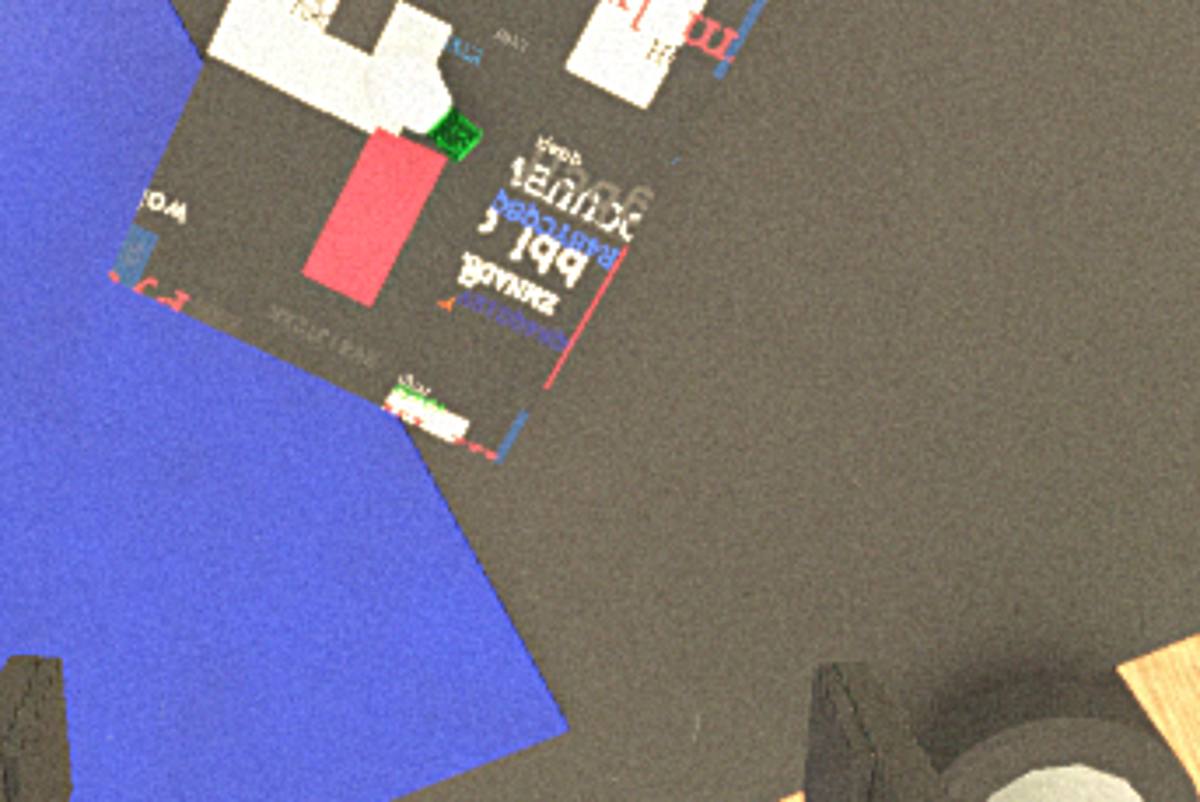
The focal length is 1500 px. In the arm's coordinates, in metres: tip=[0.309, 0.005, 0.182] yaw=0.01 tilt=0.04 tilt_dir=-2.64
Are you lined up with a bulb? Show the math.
Bulb: at (418, 99)
Where the gripper would land: (470, 156)
Offset right in the image: about -0.014 m
Offset up in the image: about 0.020 m
Image right, in the arm's axes = (cos(yaw), sin(yaw)) = (cos(0.01), sin(0.01)) = (1.000, 0.010)
Image up, in the arm's axes = (-sin(yaw), cos(yaw)) = (-0.010, 1.000)
Move = offset right * image right + offset up * image up = -0.014 * (1.000, 0.010) + 0.020 * (-0.010, 1.000) = (-0.014, 0.020) m
Target = tip + move = (0.309, 0.005) + (-0.014, 0.020) = (0.295, 0.025) m
Distance to move = sqrt((-0.014)^2 + 0.020^2) = 0.024 m
Lined up (within 0.02 m)? 0.024 >= 0.02, so no
